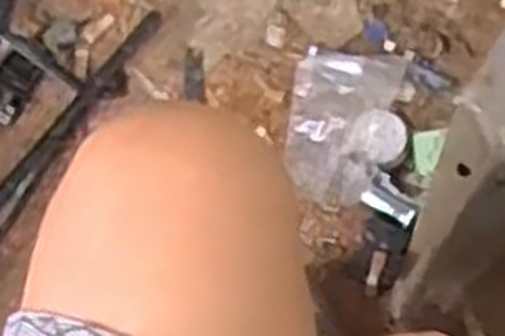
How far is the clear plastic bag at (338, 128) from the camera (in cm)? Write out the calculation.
Edges: (346, 53), (346, 209)
Physical size ≈ 13.8 cm
Size in the image = 209 - 53 = 156 px
Focal length ≈ 1060 px
Distance from the camera = focal length × physical size / size in the image = 1060 × 13.8 / 156 = 93.8 cm
